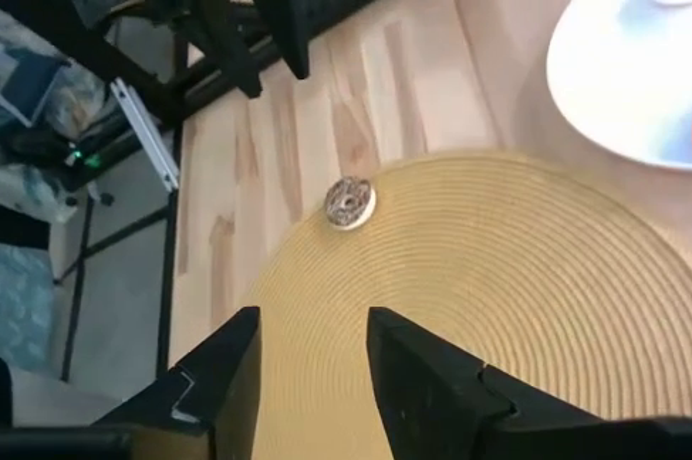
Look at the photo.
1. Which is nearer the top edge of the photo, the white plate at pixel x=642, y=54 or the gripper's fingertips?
the white plate at pixel x=642, y=54
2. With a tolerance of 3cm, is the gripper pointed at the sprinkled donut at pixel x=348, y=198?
no
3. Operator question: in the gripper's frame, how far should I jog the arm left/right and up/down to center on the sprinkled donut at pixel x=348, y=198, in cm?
right 5.0cm, then down 4.2cm
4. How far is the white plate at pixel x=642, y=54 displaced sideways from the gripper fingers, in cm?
right 23.8cm
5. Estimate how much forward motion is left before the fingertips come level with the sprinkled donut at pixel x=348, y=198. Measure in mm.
300mm
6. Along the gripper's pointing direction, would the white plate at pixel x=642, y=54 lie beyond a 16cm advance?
yes
